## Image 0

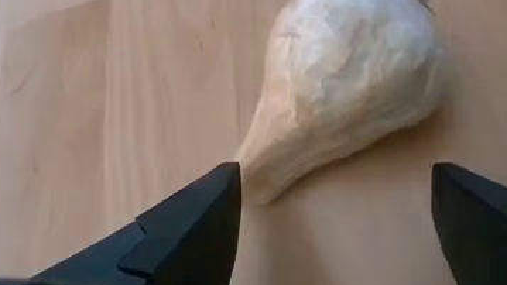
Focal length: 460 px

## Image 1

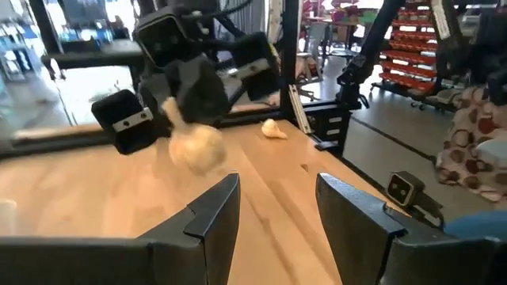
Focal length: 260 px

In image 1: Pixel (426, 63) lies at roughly 325.0 cm from the camera.
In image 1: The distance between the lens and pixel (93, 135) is 65.6 cm.
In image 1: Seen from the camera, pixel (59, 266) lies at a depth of 3.5 cm.
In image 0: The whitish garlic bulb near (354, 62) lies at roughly 9.5 cm from the camera.
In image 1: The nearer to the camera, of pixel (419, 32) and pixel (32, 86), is pixel (419, 32).
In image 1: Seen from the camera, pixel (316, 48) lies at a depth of 382.9 cm.
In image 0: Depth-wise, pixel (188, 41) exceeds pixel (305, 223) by 3.5 cm.
